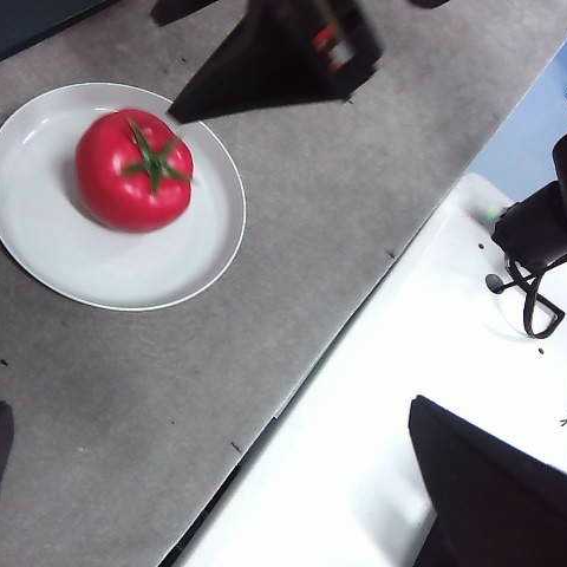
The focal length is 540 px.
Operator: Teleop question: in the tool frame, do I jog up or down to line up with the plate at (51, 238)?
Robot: down
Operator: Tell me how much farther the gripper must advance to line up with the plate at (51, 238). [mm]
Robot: 255 mm
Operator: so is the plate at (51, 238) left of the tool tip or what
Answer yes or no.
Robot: yes
